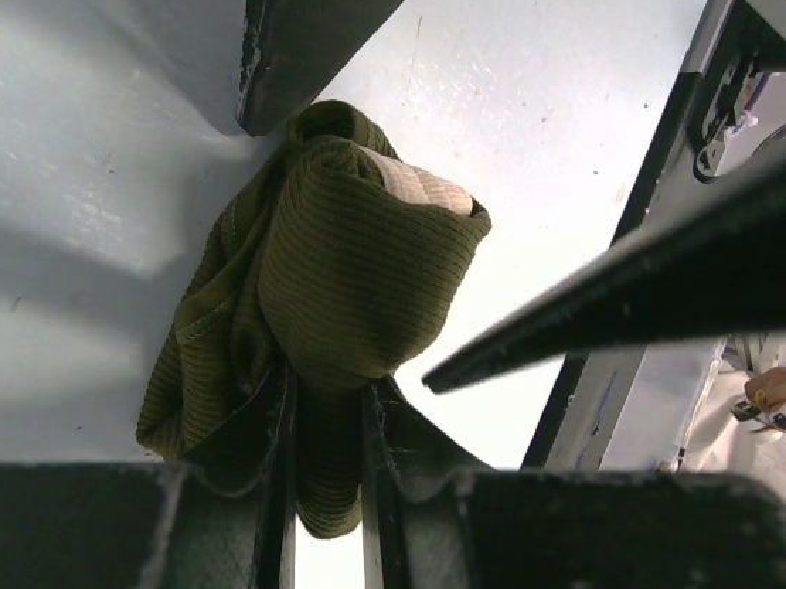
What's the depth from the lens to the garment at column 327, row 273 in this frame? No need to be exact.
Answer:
112 millimetres
